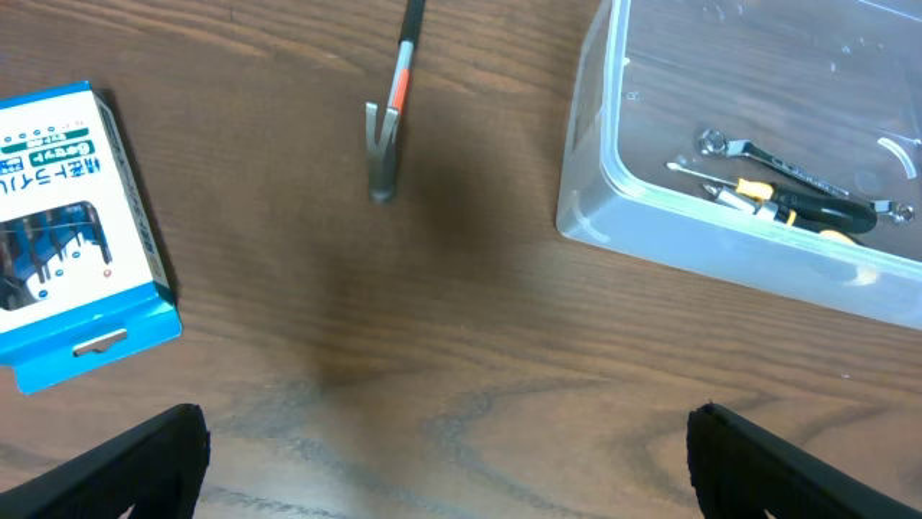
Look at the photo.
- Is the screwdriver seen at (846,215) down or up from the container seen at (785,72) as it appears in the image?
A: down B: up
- A
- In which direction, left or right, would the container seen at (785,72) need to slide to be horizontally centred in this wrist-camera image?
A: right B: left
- B
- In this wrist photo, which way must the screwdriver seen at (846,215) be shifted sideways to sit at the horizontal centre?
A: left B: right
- A
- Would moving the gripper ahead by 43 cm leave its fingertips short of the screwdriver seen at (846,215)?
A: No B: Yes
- A
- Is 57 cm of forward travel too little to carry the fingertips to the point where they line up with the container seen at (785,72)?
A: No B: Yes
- A
